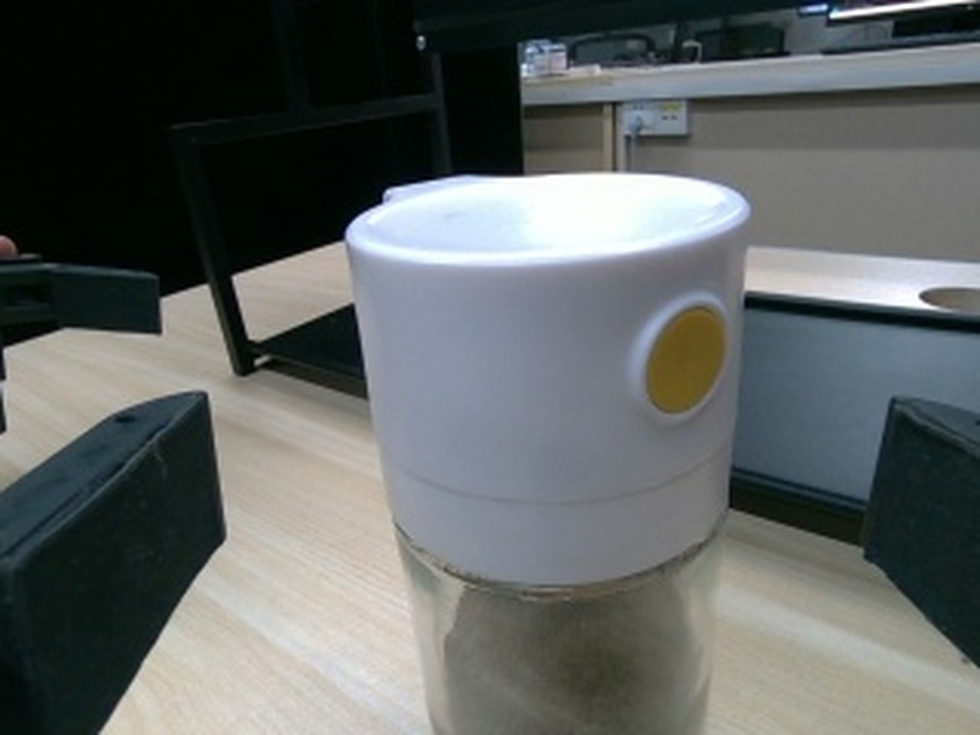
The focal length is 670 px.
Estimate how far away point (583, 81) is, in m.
1.737
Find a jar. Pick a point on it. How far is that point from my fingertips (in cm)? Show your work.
Where the fingertips would meet: pixel (529, 406), depth ≈ 11.2 cm
Jar: pixel (549, 445), depth ≈ 9.1 cm
Forward = object depth − fingertip depth = 9.1 − 11.2 = -2.1 cm
Right of the fingertips ≈ 0.1 cm
Down from the fingertips ≈ 0.4 cm
Total distance = √(forward² + right² + down²) = √((-2.1)² + 0.1² + 0.4²) = 2.1 cm
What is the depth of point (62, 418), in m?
0.387
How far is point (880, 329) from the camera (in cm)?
35.9
